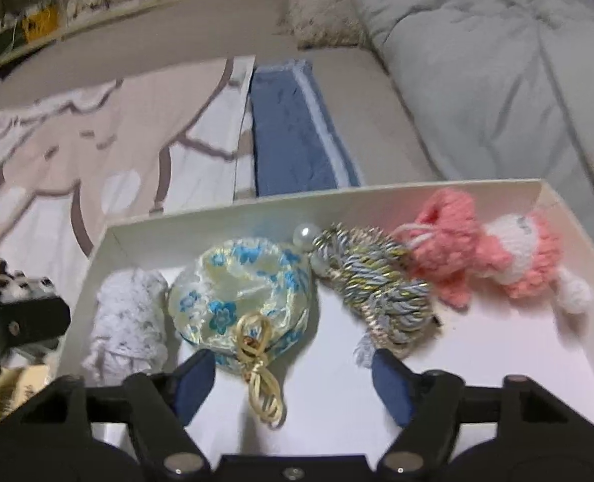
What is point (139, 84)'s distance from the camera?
0.467 meters

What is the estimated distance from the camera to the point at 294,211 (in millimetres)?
235

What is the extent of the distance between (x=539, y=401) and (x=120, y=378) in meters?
0.181

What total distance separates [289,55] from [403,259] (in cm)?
49.0

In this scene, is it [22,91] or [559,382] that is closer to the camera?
[559,382]

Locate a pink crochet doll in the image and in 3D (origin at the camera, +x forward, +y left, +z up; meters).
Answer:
(480, 245), at (0.189, -0.101, -0.002)

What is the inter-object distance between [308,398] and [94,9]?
1.238 m

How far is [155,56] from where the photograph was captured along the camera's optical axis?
59.5cm

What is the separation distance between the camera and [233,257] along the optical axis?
229 millimetres

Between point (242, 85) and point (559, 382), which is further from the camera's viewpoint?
point (242, 85)

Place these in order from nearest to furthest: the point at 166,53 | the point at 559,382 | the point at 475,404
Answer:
the point at 475,404 → the point at 559,382 → the point at 166,53

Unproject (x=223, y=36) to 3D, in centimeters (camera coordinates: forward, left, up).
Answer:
(64.3, 14.4, 40.2)

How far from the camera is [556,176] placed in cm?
22.6

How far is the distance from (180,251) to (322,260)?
3.82 inches

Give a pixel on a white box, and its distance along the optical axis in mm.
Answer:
[389, 195], 232 mm

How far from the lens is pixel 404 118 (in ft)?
1.353

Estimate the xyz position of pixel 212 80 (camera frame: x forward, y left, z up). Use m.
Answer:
(0.435, 0.107, 0.205)

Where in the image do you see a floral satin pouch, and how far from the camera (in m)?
(238, 295), 0.208 m

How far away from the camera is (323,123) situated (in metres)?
0.381

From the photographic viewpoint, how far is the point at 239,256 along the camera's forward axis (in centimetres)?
22.9

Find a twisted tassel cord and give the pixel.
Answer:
(379, 286)
